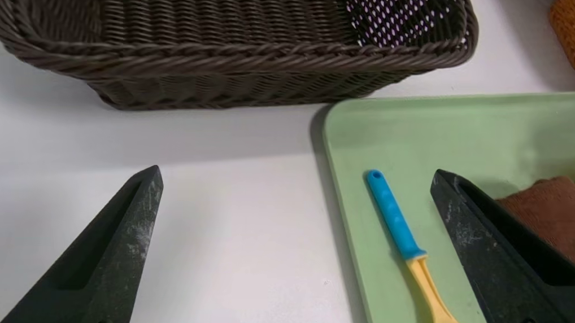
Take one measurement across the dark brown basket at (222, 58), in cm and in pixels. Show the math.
Real span ≈ 28.4 cm
Edges: (4, 47), (476, 47)
Span in the image = 476 − 4 = 472 px
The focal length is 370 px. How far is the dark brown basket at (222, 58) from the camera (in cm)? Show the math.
Distance from the camera = focal length × real span / span in the image = 370 × 28.4 / 472 = 22.3 cm
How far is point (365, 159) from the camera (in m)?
0.310
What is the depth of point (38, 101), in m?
0.283
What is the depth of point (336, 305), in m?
0.262
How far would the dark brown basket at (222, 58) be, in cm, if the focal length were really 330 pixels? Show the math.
Distance from the camera = focal length × real span / span in the image = 330 × 28.4 / 472 = 19.9 cm
